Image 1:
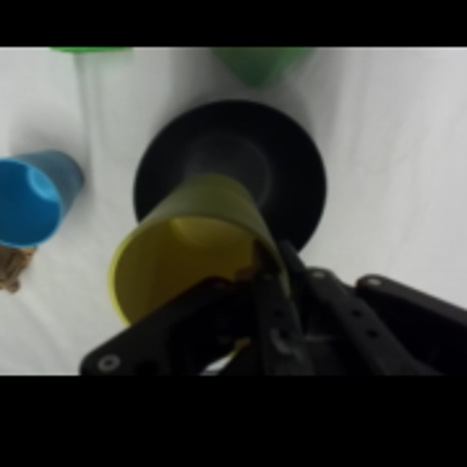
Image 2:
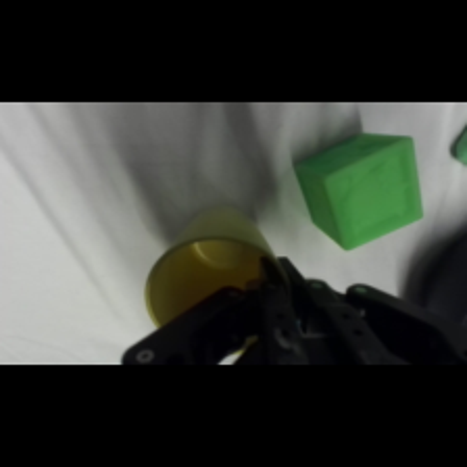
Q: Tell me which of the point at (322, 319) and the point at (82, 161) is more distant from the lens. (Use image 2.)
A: point at (82, 161)
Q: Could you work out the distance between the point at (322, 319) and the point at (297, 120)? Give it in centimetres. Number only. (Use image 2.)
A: 14.4
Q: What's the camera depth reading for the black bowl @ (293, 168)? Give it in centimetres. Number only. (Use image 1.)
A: 31.6
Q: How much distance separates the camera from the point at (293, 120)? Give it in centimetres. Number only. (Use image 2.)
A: 18.1
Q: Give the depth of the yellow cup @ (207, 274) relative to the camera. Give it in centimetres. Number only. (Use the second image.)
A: 19.7
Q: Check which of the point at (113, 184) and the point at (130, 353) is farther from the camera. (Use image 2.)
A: point at (113, 184)
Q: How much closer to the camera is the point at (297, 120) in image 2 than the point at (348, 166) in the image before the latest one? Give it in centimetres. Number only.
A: 16.6
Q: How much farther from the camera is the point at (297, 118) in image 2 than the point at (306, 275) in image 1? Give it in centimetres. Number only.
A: 6.0
